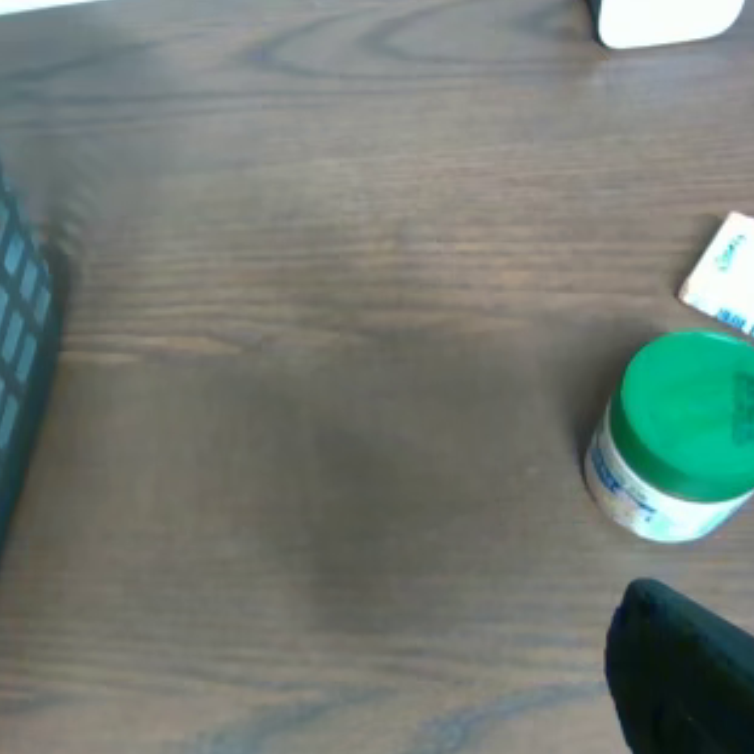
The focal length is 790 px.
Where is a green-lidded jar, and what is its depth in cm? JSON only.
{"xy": [694, 440], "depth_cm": 30.3}
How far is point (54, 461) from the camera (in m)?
0.437
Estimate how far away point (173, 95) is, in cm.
56.9
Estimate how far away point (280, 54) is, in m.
0.571
